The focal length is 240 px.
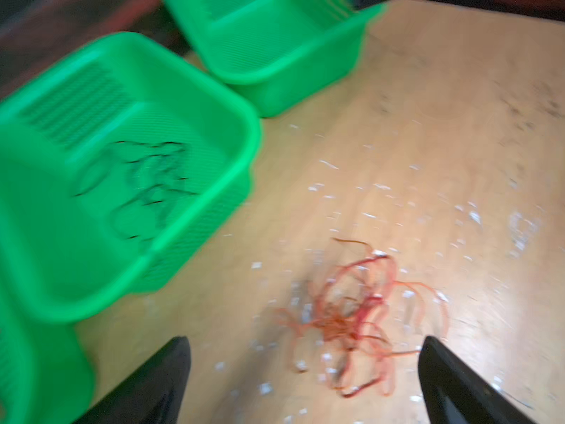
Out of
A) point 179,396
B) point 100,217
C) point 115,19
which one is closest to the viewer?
point 179,396

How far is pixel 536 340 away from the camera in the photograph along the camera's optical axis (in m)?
0.20

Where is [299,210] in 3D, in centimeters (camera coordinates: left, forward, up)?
(-2.4, 30.9, 0.2)

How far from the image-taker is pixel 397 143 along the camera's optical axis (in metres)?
0.32

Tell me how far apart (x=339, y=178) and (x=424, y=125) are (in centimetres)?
14.2

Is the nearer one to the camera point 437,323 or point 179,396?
point 179,396

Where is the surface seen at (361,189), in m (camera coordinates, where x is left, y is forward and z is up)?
(-0.104, 0.302, 0.027)

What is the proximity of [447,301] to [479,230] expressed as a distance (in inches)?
3.39

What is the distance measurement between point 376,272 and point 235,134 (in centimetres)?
22.9

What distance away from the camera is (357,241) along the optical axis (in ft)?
0.90

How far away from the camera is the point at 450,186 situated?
277 millimetres

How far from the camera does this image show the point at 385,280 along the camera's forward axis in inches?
9.86

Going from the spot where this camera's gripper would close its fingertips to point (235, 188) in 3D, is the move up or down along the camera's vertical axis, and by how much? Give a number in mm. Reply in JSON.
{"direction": "up", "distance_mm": 77}

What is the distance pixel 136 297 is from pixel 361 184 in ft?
1.03

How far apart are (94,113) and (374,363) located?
540 mm

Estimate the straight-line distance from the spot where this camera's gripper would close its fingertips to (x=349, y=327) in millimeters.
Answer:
170

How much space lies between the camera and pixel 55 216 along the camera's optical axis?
0.33 meters

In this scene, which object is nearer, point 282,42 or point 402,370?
point 402,370

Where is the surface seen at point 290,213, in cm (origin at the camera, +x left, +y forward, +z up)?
(-1.2, 31.0, -0.2)

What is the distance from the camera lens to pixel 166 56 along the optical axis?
13.47 inches

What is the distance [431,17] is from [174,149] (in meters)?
0.50

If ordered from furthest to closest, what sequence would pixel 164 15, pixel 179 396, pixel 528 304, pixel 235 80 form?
pixel 164 15 → pixel 235 80 → pixel 528 304 → pixel 179 396

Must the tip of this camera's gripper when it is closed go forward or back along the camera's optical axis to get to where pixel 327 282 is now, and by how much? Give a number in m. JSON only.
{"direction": "forward", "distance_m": 0.170}

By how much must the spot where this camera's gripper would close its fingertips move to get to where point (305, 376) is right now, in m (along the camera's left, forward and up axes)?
(-0.016, 0.138, -0.100)

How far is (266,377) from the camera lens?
0.24 m

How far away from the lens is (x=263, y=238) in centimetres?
30.3

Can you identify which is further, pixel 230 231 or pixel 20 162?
pixel 20 162
